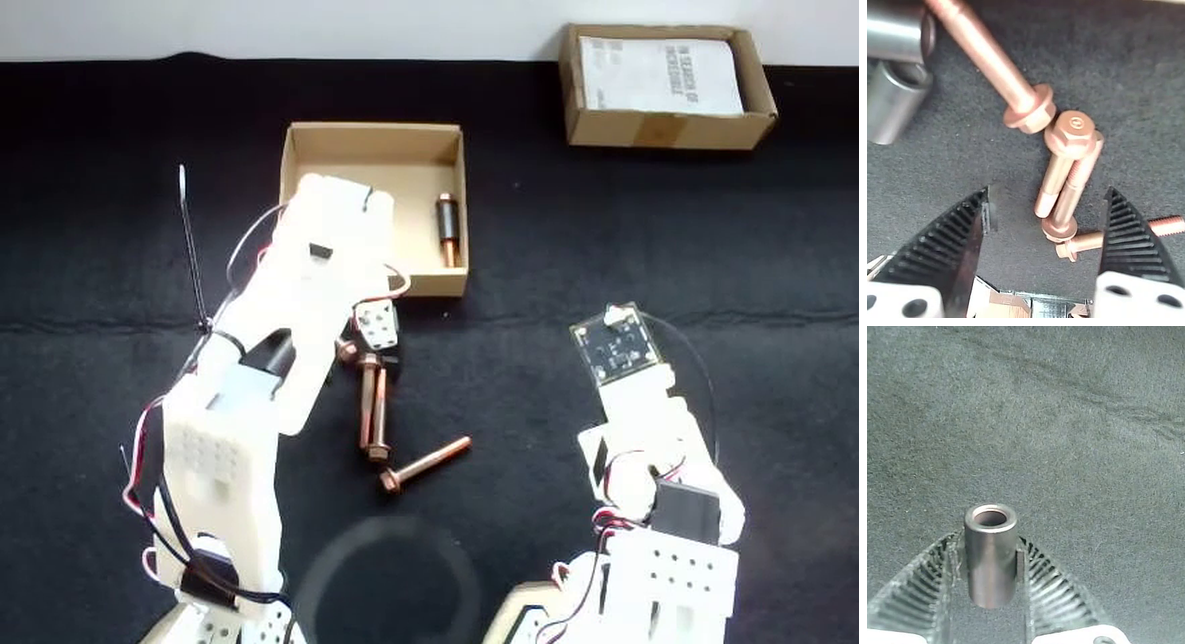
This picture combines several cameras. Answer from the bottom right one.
### the upright grey sleeve @ (990, 560), width
Answer in centimetres.
2

### Measure longest side of the upright grey sleeve @ (990, 560). Answer in centimetres.
4

